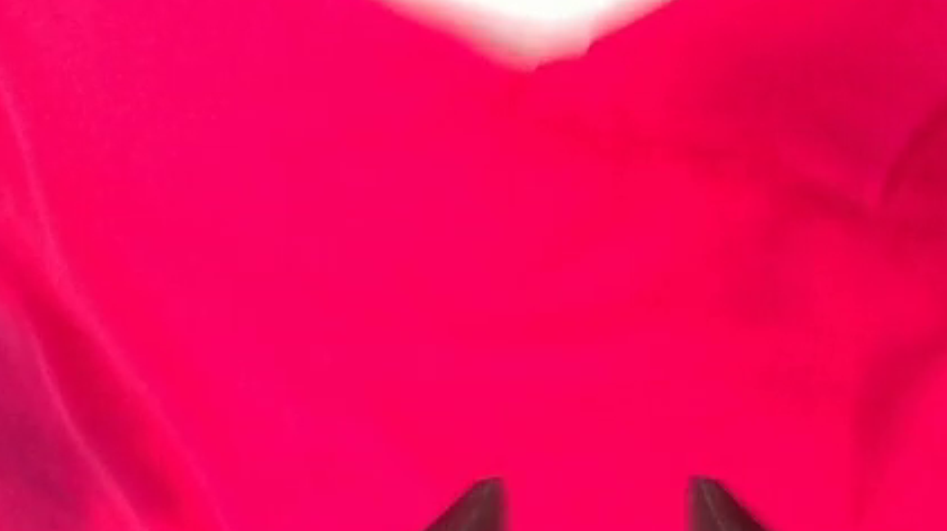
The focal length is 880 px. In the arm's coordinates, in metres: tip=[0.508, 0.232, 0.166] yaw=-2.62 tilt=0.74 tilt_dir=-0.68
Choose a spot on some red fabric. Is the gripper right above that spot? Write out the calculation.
Red fabric: pixel (860, 239)
Going straight down, the gripper lands at: (741, 358)
Offset right in the picture ≈ 0.036 m
Offset up in the picture ≈ 0.038 m
Picture right, in the arm's axes = (cos(yaw), sin(yaw)) = (cos(-2.62), sin(-2.62)) = (-0.867, -0.498)
Picture up, in the arm's axes = (-sin(yaw), cos(yaw)) = (0.498, -0.867)
Move = offset right × picture right + offset up × picture up = 0.036 × (-0.867, -0.498) + 0.038 × (0.498, -0.867) = (-0.012, -0.051) m
Target = tip + move = (0.508, 0.232) + (-0.012, -0.051) = (0.496, 0.181) m
Distance to move = √((-0.012)² + (-0.051)²) = 0.052 m
Lined up (within 0.02 m)? 0.052 ≥ 0.02, so no
